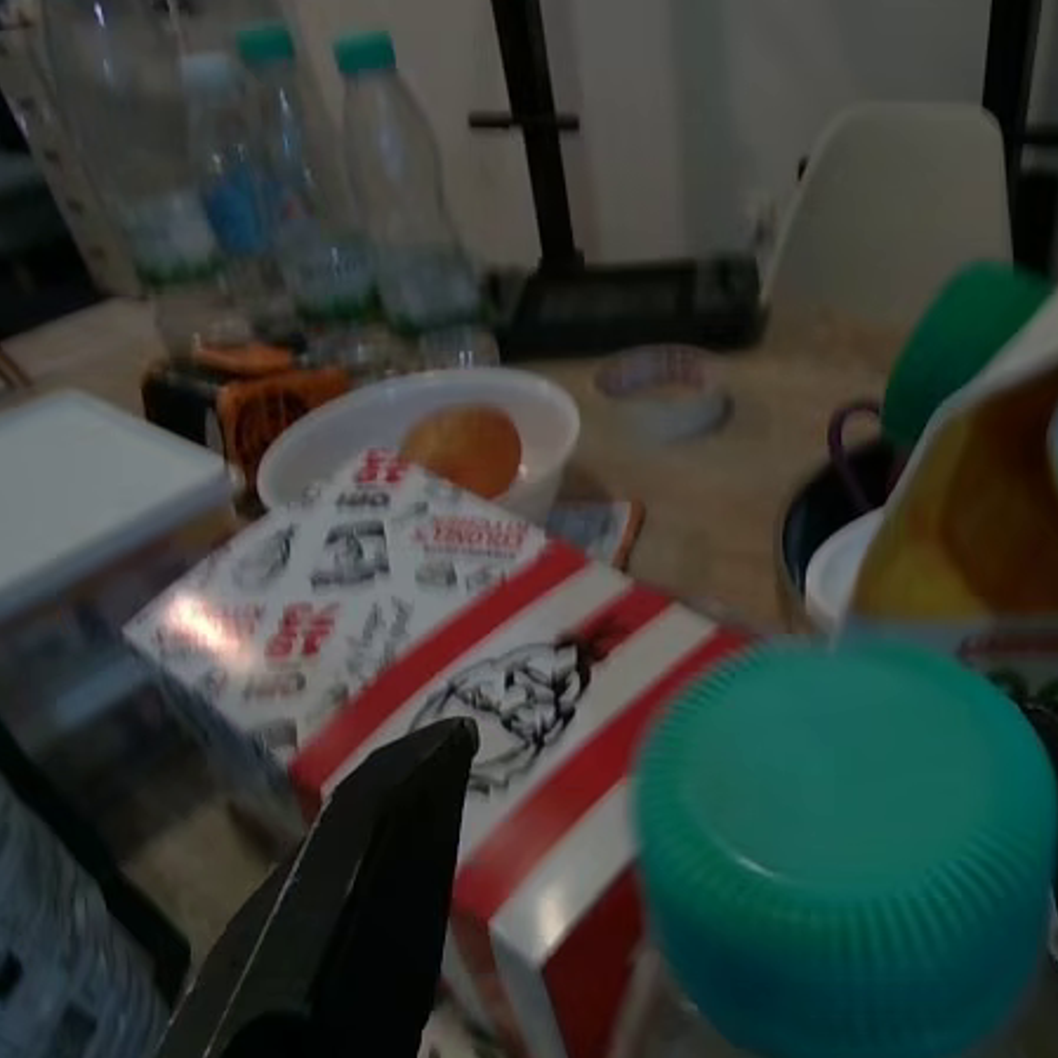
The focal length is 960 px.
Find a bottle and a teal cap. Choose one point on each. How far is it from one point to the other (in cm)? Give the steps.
Bottle: at (427, 276), depth ~ 54.5 cm
Teal cap: at (844, 807), depth ~ 7.9 cm
Gap in the image plane ~ 22.9 cm
Depth gap = 54.5 - 7.9 = 46.6 cm
Straight-line distance = sqrt(gap in the image plane**2 + depth gap**2) = sqrt(22.9**2 + 46.6**2) = 51.9 cm
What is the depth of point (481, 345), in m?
0.58
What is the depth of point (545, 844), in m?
0.22
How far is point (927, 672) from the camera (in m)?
0.09
